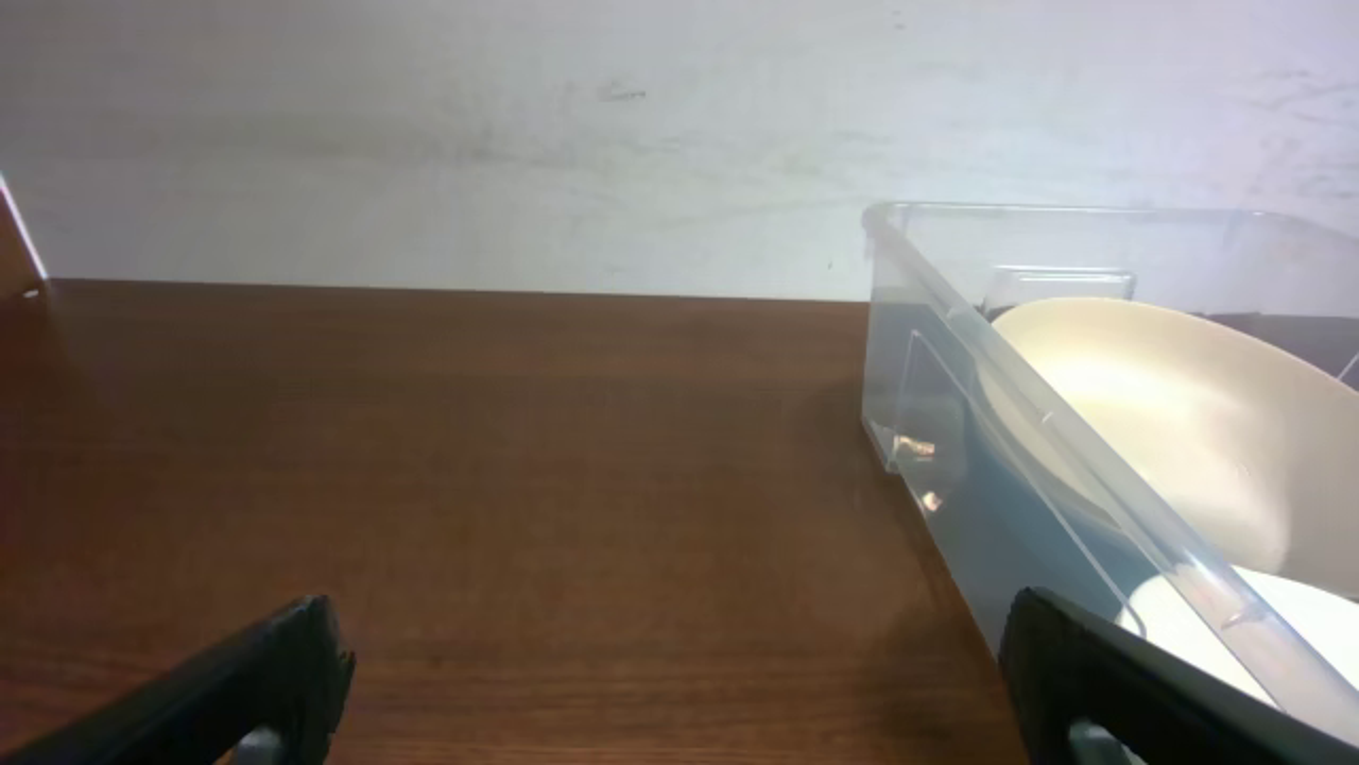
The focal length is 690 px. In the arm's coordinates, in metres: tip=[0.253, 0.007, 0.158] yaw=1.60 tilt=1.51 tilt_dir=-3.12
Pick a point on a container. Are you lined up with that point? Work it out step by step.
Container: at (1045, 517)
Spot straight below the gripper: below the picture
Offset right in the picture ≈ 0.135 m
Offset up in the picture ≈ 0.124 m
Picture right, in the arm's axes = (cos(yaw), sin(yaw)) = (cos(1.60), sin(1.60)) = (-0.029, 1.000)
Picture up, in the arm's axes = (-sin(yaw), cos(yaw)) = (-1.000, -0.029)
Move = offset right × picture right + offset up × picture up = 0.135 × (-0.029, 1.000) + 0.124 × (-1.000, -0.029) = (-0.128, 0.131) m
Target = tip + move = (0.253, 0.007) + (-0.128, 0.131) = (0.125, 0.138) m
Distance to move = √((-0.128)² + 0.131²) = 0.183 m
Lined up (within 0.02 m)? 0.183 ≥ 0.02, so no
